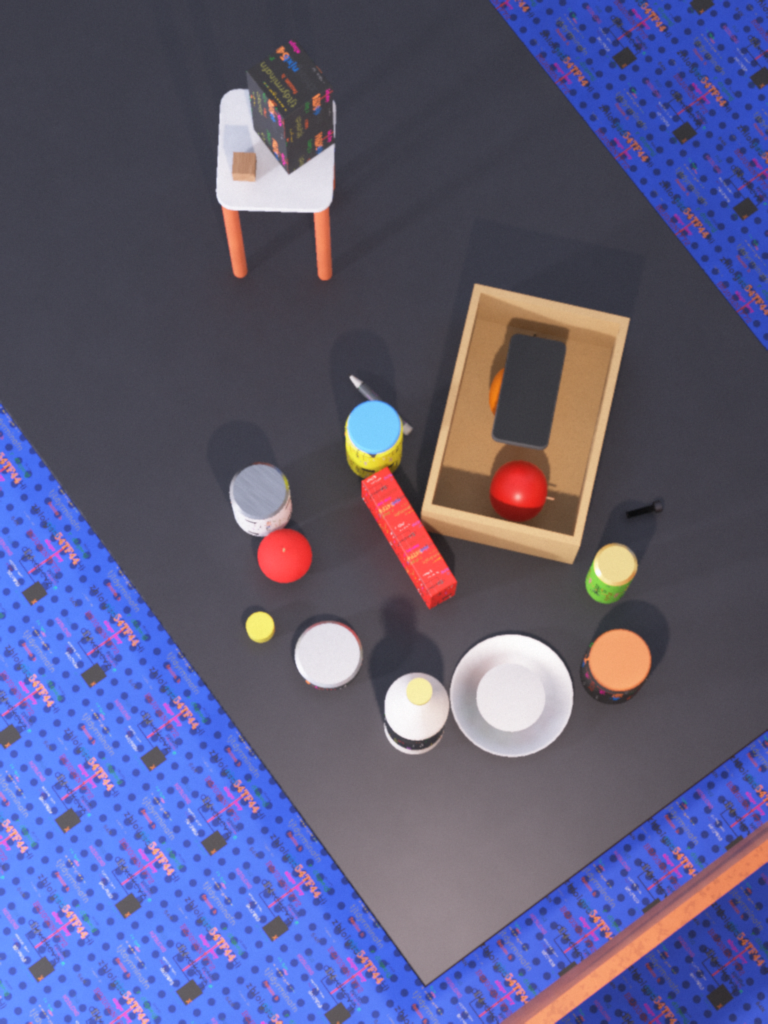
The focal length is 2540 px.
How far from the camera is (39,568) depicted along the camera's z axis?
3.894 meters

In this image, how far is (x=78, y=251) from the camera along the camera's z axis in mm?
3340

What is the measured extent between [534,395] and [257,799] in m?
0.928

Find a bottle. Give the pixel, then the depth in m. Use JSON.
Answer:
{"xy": [416, 713], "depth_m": 2.980}

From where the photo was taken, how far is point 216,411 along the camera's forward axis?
3.296 metres

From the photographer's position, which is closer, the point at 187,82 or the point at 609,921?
the point at 187,82

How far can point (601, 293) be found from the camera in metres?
3.332

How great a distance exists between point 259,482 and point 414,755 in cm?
39.7

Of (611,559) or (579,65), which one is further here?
(579,65)

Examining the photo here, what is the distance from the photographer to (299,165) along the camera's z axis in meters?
3.042

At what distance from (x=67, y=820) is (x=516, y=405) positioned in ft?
3.513

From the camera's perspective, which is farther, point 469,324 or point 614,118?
point 614,118

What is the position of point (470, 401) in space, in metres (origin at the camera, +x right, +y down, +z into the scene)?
(0.112, -0.143, 3.298)

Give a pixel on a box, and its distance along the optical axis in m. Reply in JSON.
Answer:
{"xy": [291, 106], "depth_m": 2.868}

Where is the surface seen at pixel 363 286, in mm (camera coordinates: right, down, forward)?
(-27, -296, 3332)

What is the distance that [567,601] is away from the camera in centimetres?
324.7

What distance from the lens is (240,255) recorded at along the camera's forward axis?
3.246 m

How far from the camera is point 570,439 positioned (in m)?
3.288

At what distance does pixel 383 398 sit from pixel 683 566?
1.456 feet
